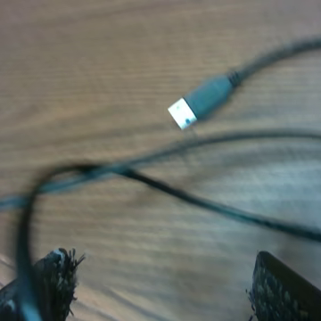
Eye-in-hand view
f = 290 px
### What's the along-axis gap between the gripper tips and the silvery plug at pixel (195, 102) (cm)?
11.5

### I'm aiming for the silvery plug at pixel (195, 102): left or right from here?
right

